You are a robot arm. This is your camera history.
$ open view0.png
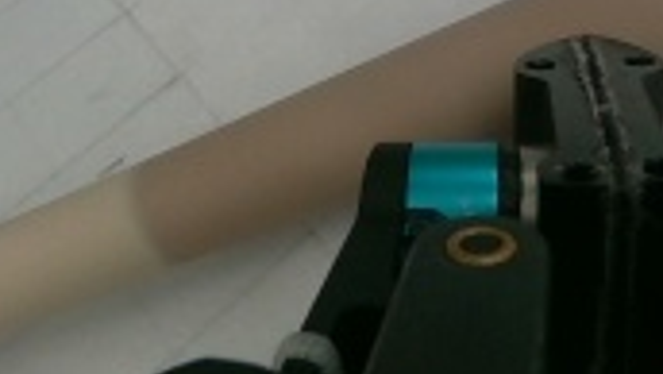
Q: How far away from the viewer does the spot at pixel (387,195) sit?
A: 7.9 centimeters
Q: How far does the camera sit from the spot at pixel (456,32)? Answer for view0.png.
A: 9.7 centimeters
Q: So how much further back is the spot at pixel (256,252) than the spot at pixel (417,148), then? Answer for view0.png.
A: 3.0 centimeters
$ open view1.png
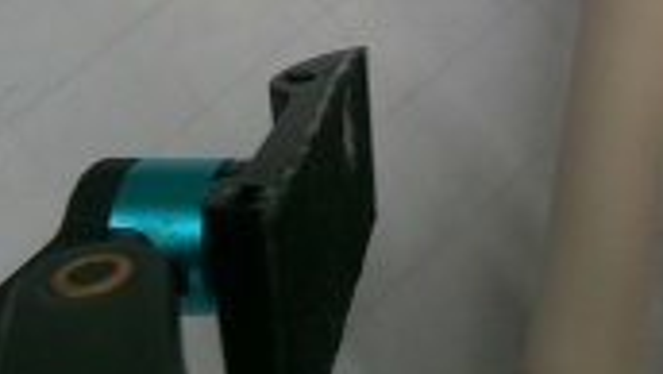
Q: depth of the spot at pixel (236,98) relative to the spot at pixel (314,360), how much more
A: 4.9 centimeters
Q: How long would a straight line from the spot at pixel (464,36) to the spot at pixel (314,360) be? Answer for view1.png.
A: 6.0 centimeters
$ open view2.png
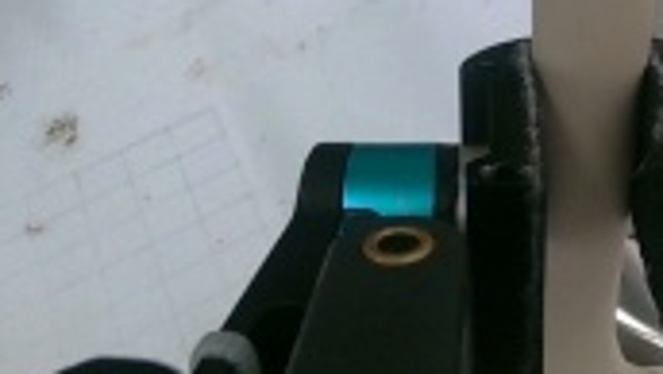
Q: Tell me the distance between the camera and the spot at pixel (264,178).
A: 40.7 centimeters
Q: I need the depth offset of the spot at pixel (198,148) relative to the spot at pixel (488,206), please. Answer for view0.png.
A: 2.2 centimeters
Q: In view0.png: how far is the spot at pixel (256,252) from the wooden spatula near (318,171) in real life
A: 2.0 centimeters
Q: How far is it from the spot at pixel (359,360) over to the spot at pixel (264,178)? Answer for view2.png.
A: 35.0 centimeters
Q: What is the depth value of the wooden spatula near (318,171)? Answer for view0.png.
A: 9.5 centimeters
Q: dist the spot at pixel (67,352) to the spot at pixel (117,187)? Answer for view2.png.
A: 8.0 centimeters
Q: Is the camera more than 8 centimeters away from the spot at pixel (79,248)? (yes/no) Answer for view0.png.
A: yes
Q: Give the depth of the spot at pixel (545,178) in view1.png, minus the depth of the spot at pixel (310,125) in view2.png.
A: -30.1 centimeters
